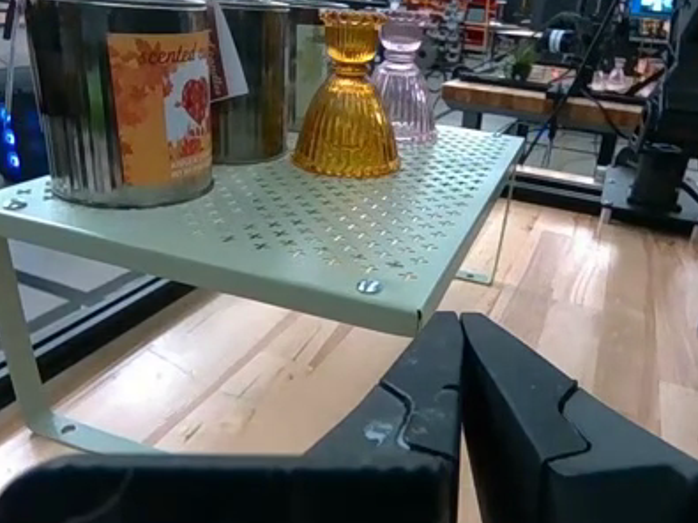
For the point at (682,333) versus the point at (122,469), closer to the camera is the point at (122,469).
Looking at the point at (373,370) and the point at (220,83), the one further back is the point at (373,370).
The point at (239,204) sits 0.283 metres from the camera.
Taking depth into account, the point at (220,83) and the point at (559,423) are 0.293 metres apart.
